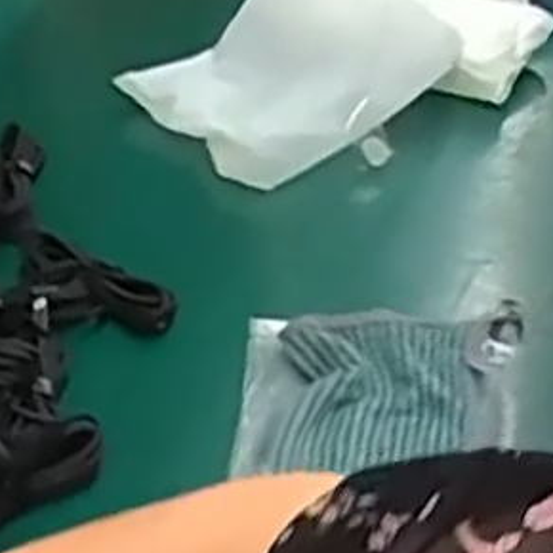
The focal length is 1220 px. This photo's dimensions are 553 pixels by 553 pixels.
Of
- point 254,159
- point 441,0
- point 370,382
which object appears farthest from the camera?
point 441,0

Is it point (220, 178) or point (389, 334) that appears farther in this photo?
point (220, 178)

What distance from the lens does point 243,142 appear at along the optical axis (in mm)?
827

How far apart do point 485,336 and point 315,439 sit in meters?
0.12

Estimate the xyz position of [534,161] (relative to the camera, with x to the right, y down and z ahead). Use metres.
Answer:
(0.165, -0.072, 0.826)

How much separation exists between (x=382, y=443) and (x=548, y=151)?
10.94 inches

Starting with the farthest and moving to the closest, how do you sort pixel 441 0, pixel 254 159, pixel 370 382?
pixel 441 0, pixel 254 159, pixel 370 382

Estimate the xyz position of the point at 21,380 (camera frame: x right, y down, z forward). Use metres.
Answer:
(-0.130, 0.053, 0.618)

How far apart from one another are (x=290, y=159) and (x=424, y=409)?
24.1 cm

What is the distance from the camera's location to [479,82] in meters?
0.89

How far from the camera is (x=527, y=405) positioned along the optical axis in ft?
2.15

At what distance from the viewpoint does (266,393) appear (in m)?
0.64

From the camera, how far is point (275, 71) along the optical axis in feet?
3.03

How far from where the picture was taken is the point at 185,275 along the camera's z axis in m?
0.89

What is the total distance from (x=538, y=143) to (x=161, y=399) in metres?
0.33

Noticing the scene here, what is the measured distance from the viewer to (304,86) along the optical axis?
0.92 metres

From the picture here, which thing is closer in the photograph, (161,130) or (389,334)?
(389,334)

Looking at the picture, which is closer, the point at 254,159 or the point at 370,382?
the point at 370,382

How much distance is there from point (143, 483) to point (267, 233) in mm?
229

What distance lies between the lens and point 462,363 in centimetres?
67.0

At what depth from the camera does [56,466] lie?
0.59 m

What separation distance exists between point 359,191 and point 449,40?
131 mm

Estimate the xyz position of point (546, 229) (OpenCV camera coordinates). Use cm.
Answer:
(16.0, -2.6, 76.2)
